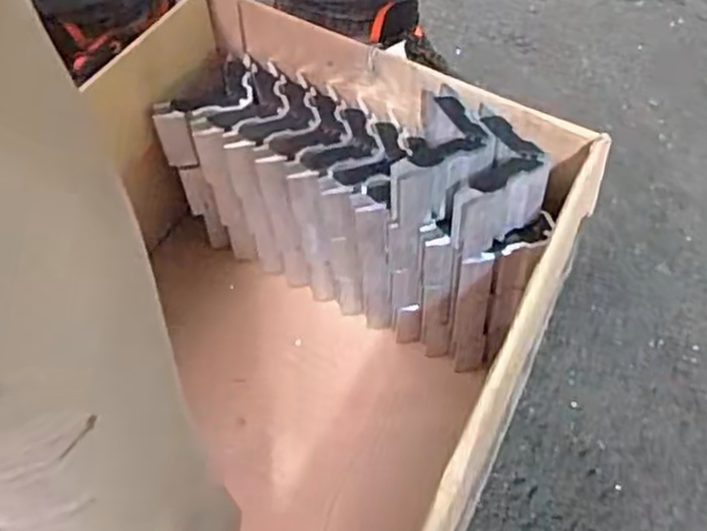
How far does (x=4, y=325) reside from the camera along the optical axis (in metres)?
0.211

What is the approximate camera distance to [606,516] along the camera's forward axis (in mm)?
475

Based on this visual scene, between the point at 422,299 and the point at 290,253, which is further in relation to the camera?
the point at 290,253

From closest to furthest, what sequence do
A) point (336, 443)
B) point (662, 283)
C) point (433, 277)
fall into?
1. point (433, 277)
2. point (336, 443)
3. point (662, 283)

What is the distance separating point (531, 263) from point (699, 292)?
225 millimetres

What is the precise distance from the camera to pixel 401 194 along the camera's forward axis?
385 millimetres

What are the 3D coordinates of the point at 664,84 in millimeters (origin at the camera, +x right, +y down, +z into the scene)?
(329, -189, 696)

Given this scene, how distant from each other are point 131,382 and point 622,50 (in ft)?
2.132

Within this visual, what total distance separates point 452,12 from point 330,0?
10.13 inches

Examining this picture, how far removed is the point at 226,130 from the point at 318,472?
228 mm

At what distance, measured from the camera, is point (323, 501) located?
0.484 m

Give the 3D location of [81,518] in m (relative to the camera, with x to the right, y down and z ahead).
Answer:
(-0.086, 0.079, 0.259)

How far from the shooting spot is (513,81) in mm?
701

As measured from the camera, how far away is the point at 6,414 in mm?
225

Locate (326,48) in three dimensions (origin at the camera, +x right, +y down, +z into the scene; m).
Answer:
(-0.017, -0.143, 0.456)

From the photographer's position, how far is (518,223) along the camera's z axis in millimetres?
404

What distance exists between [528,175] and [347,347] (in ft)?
0.705

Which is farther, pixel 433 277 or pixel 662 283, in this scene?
pixel 662 283

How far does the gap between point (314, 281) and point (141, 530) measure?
26.8cm

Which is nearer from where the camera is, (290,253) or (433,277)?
(433,277)

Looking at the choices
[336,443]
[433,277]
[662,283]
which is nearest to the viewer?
[433,277]

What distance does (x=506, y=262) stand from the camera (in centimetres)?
41.9

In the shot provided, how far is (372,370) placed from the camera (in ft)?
1.727
